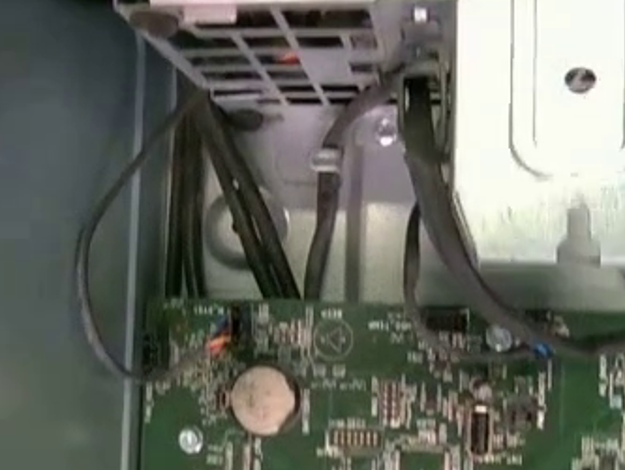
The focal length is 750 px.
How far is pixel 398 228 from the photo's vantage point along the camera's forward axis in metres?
0.243

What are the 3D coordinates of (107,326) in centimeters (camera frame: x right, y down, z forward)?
(-5.9, 2.7, 21.8)

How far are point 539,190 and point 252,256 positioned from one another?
12.1 centimetres

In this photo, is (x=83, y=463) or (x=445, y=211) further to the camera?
(x=83, y=463)

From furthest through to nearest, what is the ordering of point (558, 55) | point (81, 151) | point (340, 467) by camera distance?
point (340, 467) → point (81, 151) → point (558, 55)

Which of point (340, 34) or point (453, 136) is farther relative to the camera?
point (340, 34)

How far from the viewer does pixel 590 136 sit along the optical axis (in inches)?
5.60

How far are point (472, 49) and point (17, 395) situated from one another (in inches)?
4.92

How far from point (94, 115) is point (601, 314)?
15.6 centimetres

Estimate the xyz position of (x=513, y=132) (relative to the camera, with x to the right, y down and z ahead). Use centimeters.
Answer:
(3.9, -2.0, 14.5)

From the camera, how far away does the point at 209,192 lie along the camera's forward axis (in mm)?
256

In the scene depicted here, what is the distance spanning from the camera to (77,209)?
0.658 feet

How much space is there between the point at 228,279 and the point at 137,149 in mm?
51

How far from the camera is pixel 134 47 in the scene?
235 millimetres

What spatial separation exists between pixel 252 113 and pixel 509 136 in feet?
0.399

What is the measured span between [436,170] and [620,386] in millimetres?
104

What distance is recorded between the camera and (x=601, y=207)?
0.462 feet

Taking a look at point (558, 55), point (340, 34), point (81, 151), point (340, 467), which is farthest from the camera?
point (340, 467)

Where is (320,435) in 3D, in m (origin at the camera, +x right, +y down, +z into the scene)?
(0.002, 0.061, 0.227)

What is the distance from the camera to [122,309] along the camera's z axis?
0.749 feet

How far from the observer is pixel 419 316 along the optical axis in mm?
223

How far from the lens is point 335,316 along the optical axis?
0.754ft

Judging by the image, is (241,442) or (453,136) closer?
(453,136)
